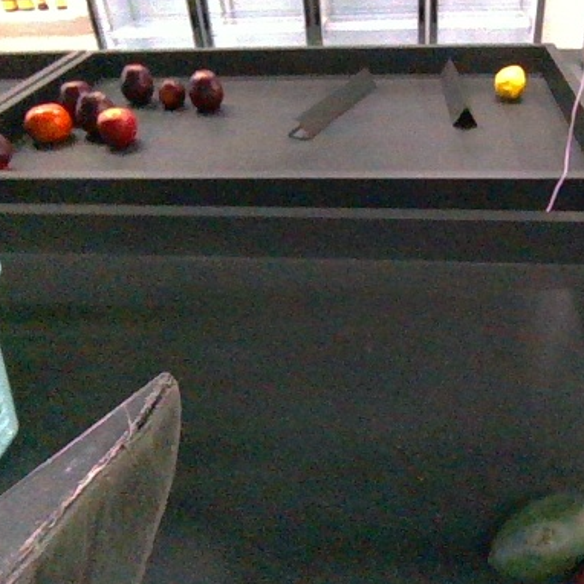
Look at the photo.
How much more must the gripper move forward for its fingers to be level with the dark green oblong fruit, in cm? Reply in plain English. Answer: Approx. 21.9cm.
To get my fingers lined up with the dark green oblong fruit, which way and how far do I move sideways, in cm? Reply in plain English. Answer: 11.9cm to the right, roughly.
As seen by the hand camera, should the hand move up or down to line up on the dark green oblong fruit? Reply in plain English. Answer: Go down to aim at the dark green oblong fruit.
